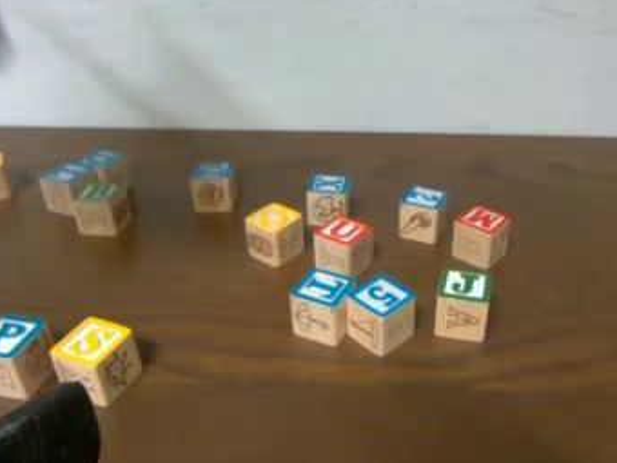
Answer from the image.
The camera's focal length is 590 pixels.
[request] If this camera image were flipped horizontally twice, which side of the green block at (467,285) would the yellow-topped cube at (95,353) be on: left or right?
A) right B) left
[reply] B)
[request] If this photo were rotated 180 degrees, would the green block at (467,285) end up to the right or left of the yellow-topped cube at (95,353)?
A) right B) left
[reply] B)
